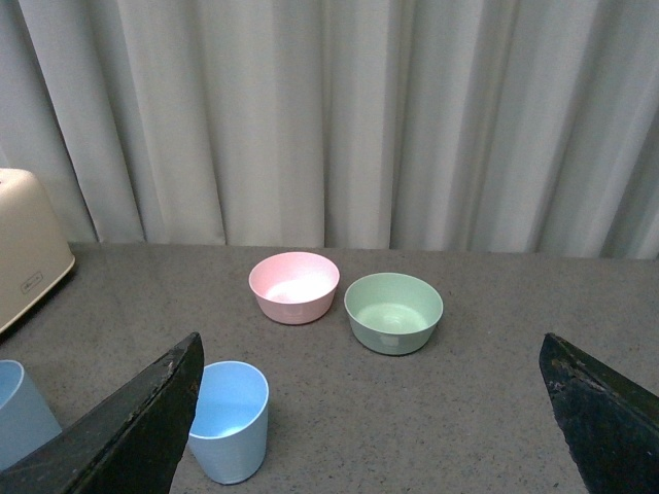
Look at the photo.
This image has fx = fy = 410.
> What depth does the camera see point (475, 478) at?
35.3 cm
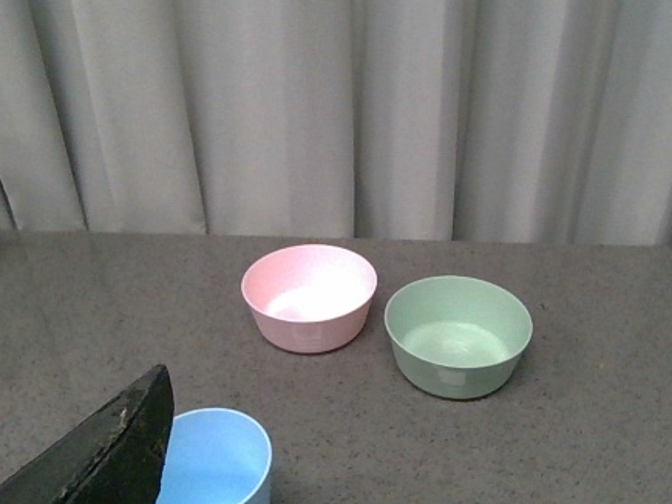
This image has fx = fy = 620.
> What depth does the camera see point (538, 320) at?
56.0 cm
